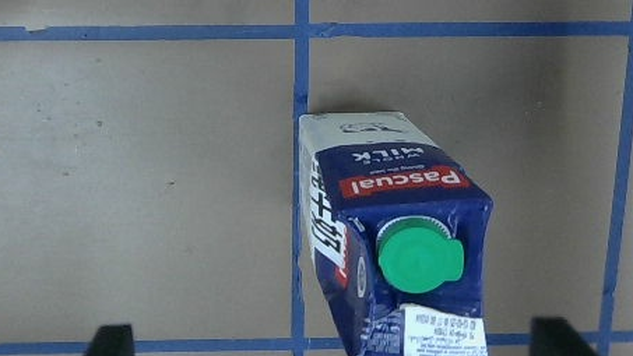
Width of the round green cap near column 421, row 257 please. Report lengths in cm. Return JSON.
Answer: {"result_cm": 4}
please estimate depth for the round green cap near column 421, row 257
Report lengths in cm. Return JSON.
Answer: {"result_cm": 28}
